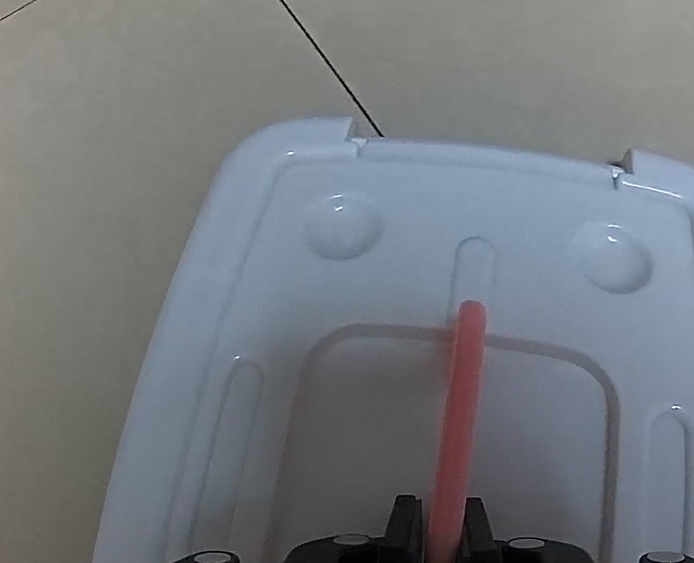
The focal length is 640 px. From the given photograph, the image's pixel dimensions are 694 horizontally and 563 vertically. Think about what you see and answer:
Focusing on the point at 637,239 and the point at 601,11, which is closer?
the point at 637,239

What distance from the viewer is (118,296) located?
0.23m

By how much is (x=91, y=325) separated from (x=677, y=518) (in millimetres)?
212

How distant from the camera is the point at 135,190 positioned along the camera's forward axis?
0.26m

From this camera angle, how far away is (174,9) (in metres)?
0.33

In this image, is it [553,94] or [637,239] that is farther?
[553,94]

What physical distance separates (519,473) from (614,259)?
7.9 centimetres

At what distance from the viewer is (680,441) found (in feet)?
0.54

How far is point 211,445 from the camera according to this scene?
0.600 ft

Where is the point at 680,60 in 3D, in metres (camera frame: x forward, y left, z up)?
(0.267, -0.157, 0.114)

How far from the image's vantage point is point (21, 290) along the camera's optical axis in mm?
245

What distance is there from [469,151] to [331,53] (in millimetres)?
102

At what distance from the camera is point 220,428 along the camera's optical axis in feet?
0.61

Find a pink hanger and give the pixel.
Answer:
[459,440]

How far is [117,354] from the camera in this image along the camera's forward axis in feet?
0.73

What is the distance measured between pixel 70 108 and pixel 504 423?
0.26 m

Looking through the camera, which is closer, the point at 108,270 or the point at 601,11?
the point at 108,270

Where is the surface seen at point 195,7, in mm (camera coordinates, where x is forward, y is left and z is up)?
(327, 88, 154)
